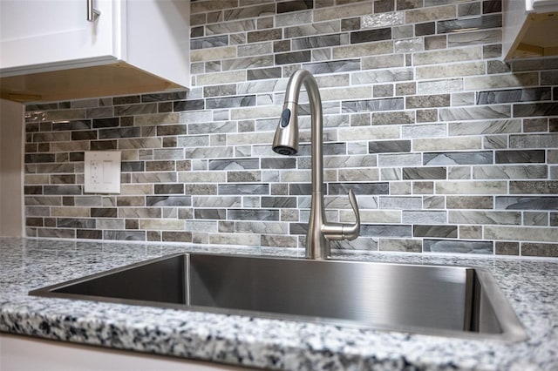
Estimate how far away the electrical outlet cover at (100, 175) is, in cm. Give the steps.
Edges: (102, 151), (102, 193)
Physical span ≈ 14.4 cm
Span in the image = 193 - 151 = 42 px
Focal length ≈ 410 px
Distance from the camera = focal length * physical span / span in the image = 410 * 14.4 / 42 = 140.6 cm
